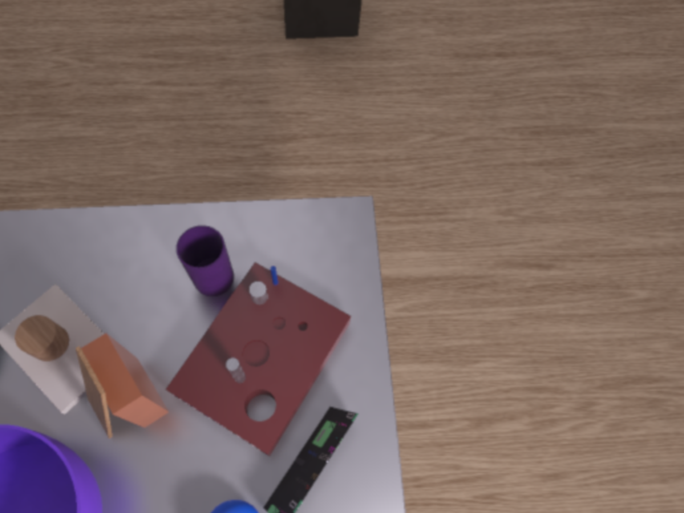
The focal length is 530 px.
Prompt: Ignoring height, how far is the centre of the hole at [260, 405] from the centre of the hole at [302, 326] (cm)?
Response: 11.3

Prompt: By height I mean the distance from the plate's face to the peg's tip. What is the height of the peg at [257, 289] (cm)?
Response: 2.8

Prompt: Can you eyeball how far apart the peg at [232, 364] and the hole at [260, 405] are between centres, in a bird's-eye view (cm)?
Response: 4.3

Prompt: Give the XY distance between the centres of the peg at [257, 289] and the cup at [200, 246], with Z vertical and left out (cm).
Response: 8.2

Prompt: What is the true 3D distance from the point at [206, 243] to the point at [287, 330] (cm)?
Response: 16.0

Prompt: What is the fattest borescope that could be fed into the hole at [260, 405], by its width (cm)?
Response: 3.9

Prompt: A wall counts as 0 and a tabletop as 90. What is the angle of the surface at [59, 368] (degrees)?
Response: 90

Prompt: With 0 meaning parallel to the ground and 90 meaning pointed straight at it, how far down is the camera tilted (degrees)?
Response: 64

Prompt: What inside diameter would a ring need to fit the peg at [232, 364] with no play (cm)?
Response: 1.4

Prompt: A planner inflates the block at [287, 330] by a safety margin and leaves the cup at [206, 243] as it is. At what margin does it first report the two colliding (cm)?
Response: 1.9

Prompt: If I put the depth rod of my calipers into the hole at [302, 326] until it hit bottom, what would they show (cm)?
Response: 0.8

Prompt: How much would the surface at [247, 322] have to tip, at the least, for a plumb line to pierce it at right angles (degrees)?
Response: 0

